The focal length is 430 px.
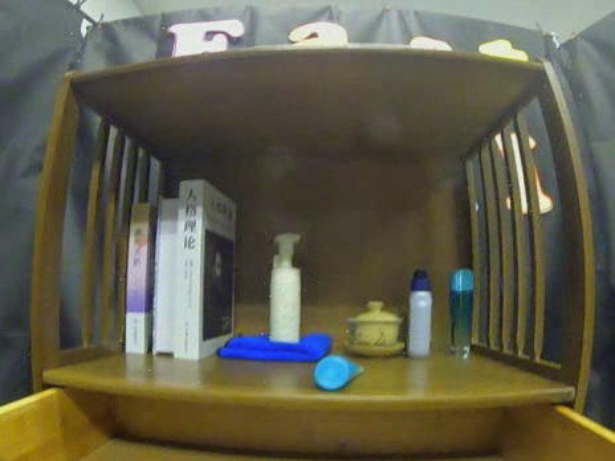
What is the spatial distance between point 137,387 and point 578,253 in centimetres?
43.8

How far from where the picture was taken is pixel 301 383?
0.400 m

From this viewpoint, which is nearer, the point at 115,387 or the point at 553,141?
the point at 115,387

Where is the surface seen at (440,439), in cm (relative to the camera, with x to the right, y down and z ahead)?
(16.2, 26.3, 42.7)

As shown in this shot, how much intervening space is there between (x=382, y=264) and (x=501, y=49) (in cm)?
129.9

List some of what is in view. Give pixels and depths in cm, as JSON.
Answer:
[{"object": "counter", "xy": [298, 382], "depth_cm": 40.7}]

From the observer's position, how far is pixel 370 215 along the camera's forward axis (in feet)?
2.426

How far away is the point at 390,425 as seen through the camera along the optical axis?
1.415 feet

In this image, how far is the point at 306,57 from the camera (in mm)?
442

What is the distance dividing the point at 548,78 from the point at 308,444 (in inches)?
21.03

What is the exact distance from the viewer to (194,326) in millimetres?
536

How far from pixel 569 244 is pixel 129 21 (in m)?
1.751

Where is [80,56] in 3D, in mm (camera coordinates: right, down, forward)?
(-812, -808, 1372)

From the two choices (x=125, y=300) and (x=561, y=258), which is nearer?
(x=125, y=300)

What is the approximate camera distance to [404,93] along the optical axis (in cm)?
51.2

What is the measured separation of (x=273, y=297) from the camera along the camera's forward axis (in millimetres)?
620

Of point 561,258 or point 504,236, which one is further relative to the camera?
point 561,258

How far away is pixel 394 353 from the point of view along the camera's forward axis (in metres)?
0.580
